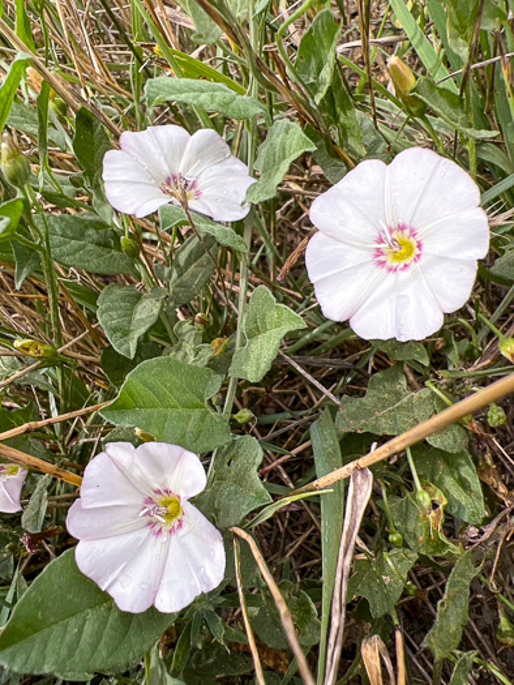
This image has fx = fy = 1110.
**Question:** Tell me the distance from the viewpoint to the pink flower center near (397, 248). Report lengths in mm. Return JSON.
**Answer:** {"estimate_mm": 165}

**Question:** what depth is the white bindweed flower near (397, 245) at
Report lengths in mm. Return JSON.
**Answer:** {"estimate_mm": 165}

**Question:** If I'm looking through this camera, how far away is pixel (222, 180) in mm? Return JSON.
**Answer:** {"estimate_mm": 177}

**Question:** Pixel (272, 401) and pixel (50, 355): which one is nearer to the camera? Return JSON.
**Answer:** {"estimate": "pixel (50, 355)"}

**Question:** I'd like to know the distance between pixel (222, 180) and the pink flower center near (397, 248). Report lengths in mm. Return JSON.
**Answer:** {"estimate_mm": 31}

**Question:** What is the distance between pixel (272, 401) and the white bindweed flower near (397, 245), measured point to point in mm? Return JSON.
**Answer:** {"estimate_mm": 51}

